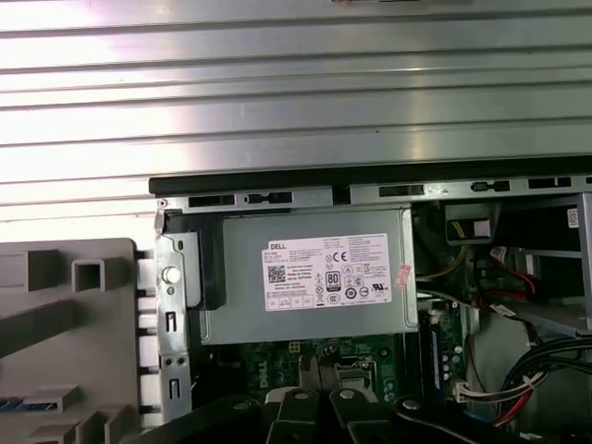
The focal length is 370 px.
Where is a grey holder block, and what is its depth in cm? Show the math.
Pixel: (104, 275)
Opposite edges: (72, 276), (128, 273)
Size in pixels = √((128 − 72)² + (276 − 273)²) = 56 px
True size ≈ 5.0 cm
Distance from the camera = focal length × true size / size in pixels = 370 × 5.0 / 56 = 33.0 cm
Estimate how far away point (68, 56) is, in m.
0.38
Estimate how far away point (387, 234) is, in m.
0.23
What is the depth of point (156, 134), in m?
0.38
